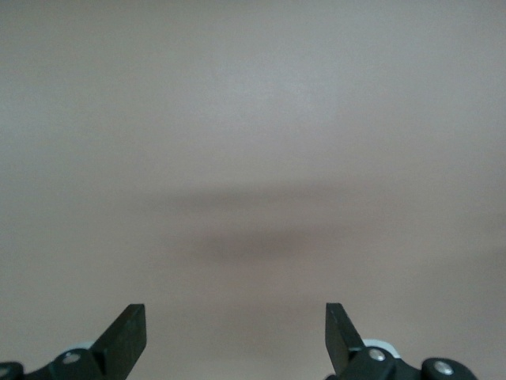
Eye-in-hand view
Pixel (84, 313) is 0.0 centimeters above the tabletop.
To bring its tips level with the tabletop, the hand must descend 35.6 centimeters.
